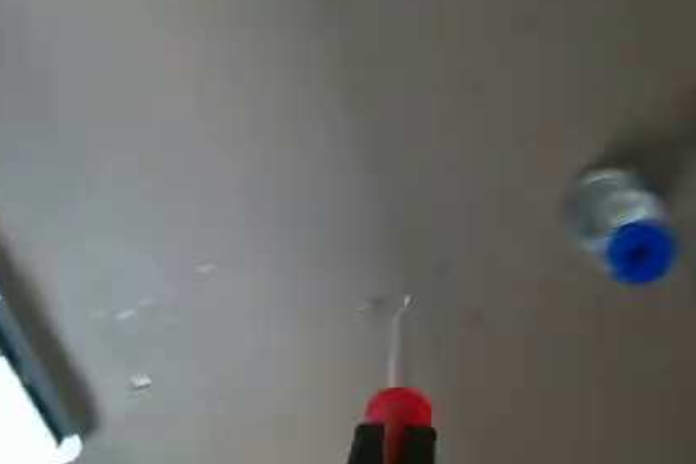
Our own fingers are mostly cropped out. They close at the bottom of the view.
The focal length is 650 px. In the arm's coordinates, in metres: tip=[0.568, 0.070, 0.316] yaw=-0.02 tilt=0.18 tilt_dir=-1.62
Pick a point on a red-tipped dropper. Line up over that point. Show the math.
Red-tipped dropper: at (397, 404)
Spot straight below the gripper: (424, 178)
Offset right in the picture ~ -0.001 m
Offset up in the picture ~ 0.008 m (measured parallel to the ground, though from here the point appears below the landing spot)
Picture right, in the arm's axes = (cos(yaw), sin(yaw)) = (cos(-0.02), sin(-0.02)) = (1.000, -0.020)
Picture up, in the arm's axes = (-sin(yaw), cos(yaw)) = (0.020, 1.000)
Move = offset right * picture right + offset up * picture up = -0.001 * (1.000, -0.020) + 0.008 * (0.020, 1.000) = (-0.001, 0.008) m
New position = tip + move = (0.568, 0.070) + (-0.001, 0.008) = (0.567, 0.078) m
Distance to move = sqrt((-0.001)**2 + 0.008**2) = 0.008 m
Lined up before moving (within 0.02 m)? 0.008 < 0.02, so yes
